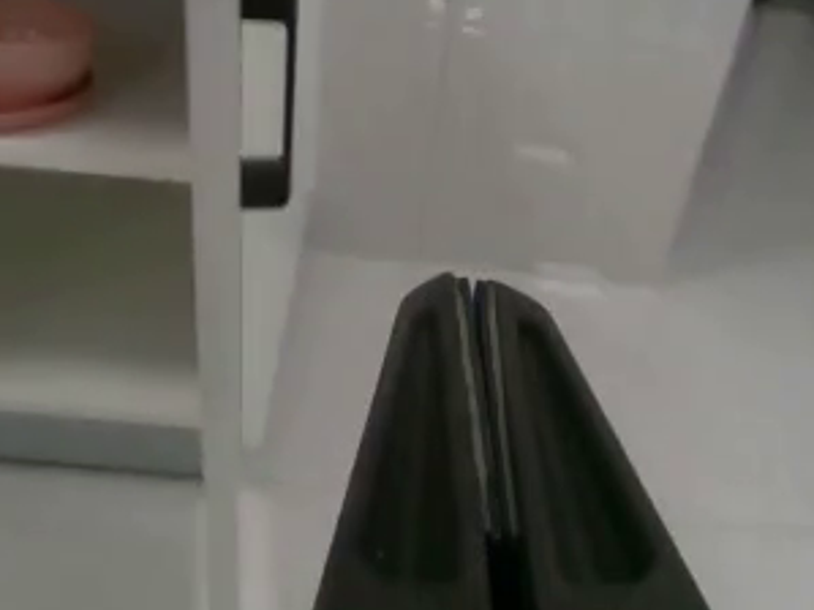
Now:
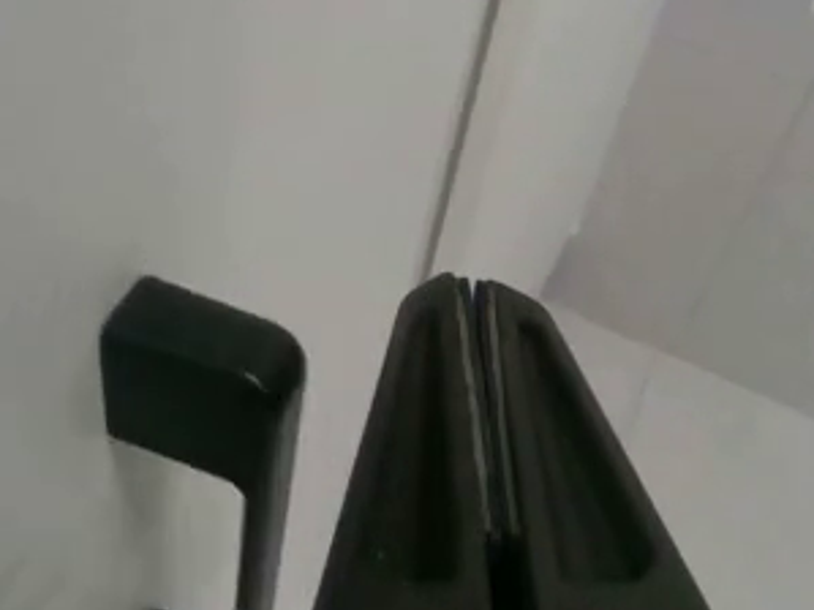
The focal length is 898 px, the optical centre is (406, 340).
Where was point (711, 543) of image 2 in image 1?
hidden
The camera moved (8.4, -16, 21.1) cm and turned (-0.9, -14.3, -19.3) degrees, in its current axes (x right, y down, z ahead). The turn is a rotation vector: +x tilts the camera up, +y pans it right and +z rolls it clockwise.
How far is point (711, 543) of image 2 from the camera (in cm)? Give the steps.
Match in image 1: hidden, so can't triangulate
Depth ~ 101.4 cm
